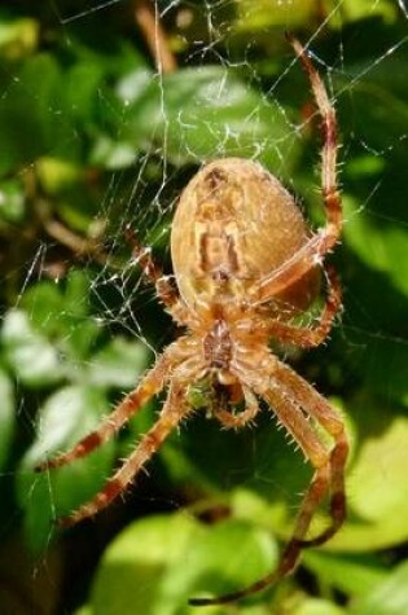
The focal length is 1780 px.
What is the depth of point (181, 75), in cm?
13.2
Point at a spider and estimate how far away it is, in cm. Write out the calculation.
Pixel: (238, 326)
Opposite edges: (207, 602), (289, 35)
Size in pixels = √((289 - 207)² + (602 - 35)²) = 573 px
True size ≈ 3.7 cm
Distance = focal length × true size / size in pixels = 1780 × 3.7 / 573 = 11.5 cm
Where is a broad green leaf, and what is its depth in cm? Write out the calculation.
Pixel: (210, 119)
Opposite edges: (128, 105), (294, 135)
Size in pixels = √((294 - 128)² + (135 - 105)²) = 169 px
True size ≈ 1.2 cm
Distance = focal length × true size / size in pixels = 1780 × 1.2 / 169 = 12.6 cm
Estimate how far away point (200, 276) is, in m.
0.112
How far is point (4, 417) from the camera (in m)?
0.131
